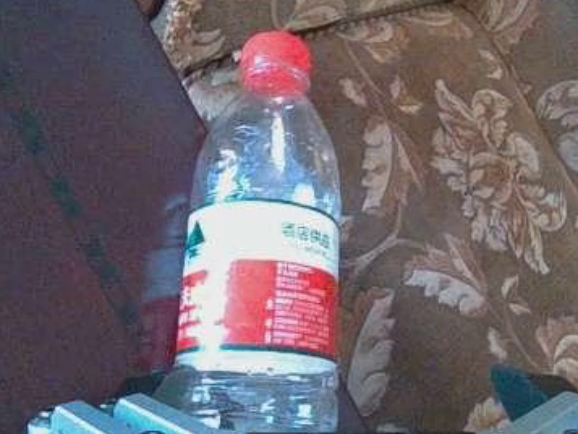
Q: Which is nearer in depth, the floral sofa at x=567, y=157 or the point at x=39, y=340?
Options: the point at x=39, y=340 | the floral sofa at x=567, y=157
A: the point at x=39, y=340
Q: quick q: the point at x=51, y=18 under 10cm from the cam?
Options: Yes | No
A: No
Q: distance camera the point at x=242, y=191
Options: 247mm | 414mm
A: 247mm
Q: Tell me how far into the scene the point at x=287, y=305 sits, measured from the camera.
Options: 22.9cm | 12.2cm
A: 22.9cm
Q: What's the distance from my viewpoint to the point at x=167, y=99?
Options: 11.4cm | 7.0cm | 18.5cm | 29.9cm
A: 29.9cm
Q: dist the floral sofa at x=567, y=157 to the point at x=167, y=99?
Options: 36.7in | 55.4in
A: 36.7in
